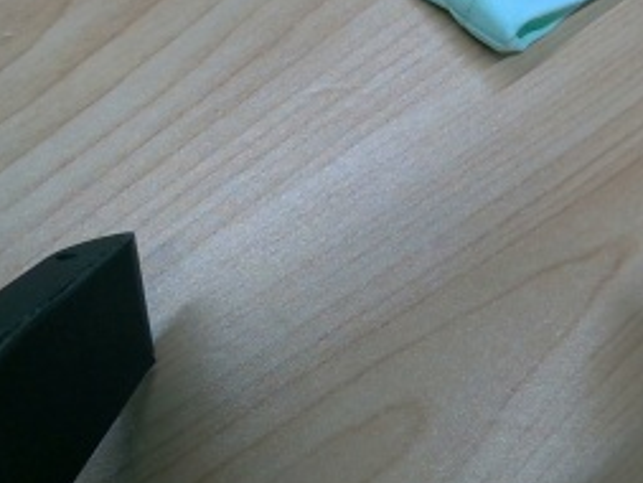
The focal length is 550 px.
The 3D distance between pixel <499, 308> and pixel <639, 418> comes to 0.029 meters.
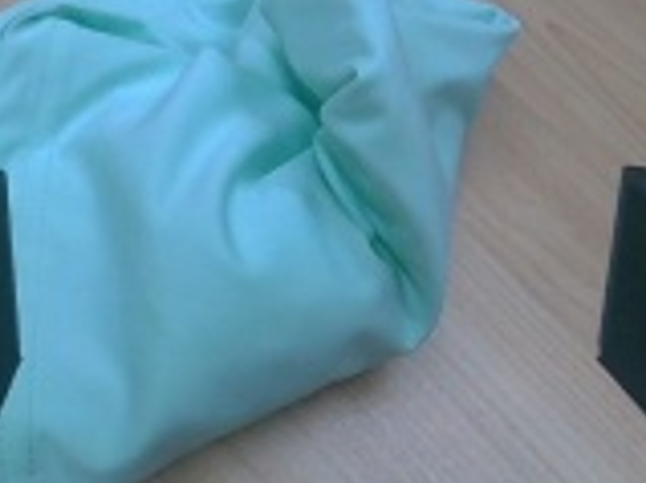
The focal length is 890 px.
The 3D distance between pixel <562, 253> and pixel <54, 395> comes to 0.148 meters.
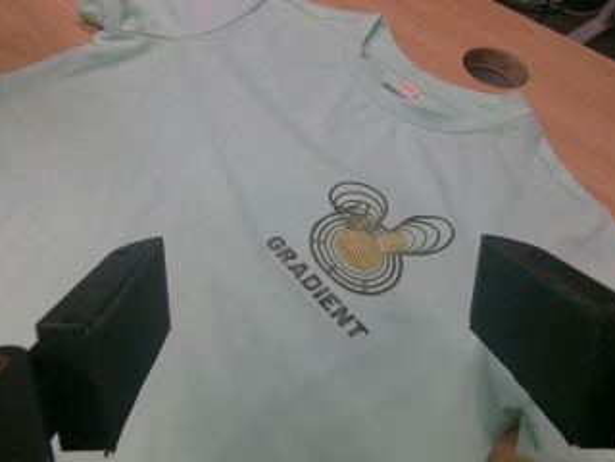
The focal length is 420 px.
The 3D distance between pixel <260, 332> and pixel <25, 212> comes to 0.141 meters.
